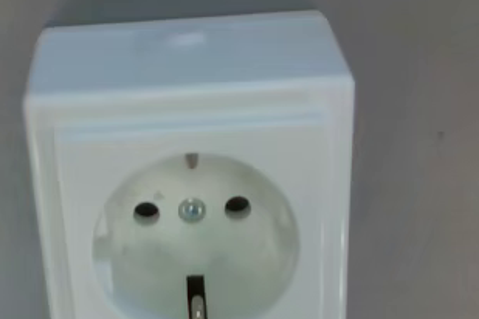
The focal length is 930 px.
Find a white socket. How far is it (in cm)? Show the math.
Position in the image: (189, 140)
Endpoints: (37, 203), (348, 182)
Size in pixels = sqrt((348 - 37)^2 + (203 - 182)^2) = 312 px
Real size: about 5.9 cm
Depth = focal length * real size / size in pixels = 930 * 5.9 / 312 = 17.6 cm
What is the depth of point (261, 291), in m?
0.19
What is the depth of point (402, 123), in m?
0.22
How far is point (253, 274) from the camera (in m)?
0.20
